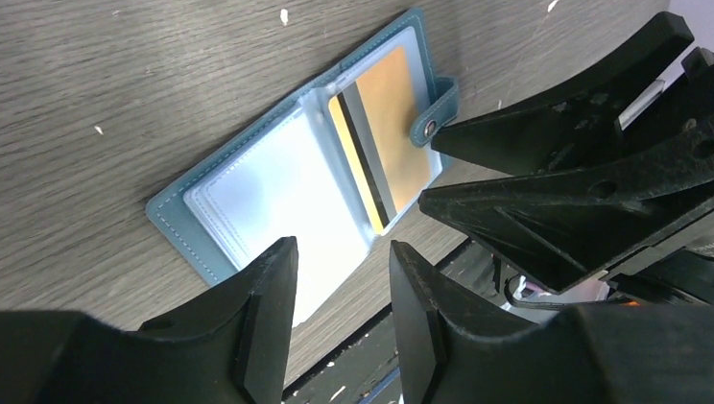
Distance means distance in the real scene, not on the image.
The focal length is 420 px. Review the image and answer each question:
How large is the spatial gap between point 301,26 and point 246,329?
13.4 centimetres

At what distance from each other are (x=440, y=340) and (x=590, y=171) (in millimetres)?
130

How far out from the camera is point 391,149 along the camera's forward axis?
0.711 feet

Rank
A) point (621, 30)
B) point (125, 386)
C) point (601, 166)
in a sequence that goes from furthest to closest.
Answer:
point (621, 30) > point (601, 166) > point (125, 386)

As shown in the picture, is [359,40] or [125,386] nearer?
[125,386]

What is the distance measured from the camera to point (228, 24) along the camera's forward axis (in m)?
0.150

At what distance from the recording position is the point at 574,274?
19.2cm

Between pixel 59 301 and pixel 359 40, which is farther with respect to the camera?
pixel 359 40

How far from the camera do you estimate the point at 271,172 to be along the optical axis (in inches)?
6.73

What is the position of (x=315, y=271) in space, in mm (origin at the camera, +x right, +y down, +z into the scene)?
(-21, 35, 208)

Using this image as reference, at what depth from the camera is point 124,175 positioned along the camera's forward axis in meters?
0.142

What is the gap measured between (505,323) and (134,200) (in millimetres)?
131

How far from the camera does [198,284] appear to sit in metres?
0.177

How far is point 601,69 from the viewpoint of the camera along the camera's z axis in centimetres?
19.8

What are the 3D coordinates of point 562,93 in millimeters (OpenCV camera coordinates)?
(102, -54, 205)

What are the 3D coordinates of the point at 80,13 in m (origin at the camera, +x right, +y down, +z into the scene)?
(-0.082, -0.056, 0.119)

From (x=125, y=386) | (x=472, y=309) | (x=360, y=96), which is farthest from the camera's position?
(x=360, y=96)

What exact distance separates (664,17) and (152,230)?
0.764 feet

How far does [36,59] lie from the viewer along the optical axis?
0.116 meters

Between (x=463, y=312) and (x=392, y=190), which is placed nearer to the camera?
(x=463, y=312)

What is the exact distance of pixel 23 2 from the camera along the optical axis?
0.110m

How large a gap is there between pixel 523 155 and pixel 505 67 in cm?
8.6

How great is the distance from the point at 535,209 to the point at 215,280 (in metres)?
0.144
